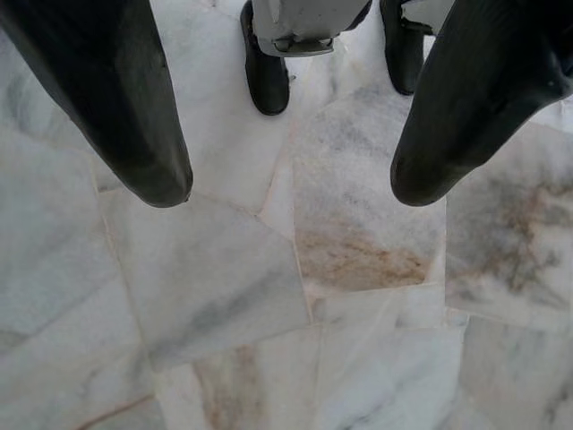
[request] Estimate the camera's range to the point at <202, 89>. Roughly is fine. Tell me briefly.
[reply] I'd say 615 mm.
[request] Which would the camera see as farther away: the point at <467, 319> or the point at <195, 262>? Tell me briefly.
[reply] My answer is the point at <467, 319>.
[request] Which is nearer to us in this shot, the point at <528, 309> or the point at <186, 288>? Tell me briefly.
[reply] The point at <186, 288>.
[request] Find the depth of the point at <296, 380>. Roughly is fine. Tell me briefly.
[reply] About 704 mm.
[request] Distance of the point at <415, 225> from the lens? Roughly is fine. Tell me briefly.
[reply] About 714 mm from the camera.
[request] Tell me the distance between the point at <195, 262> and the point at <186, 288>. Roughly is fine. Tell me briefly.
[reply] 53 mm
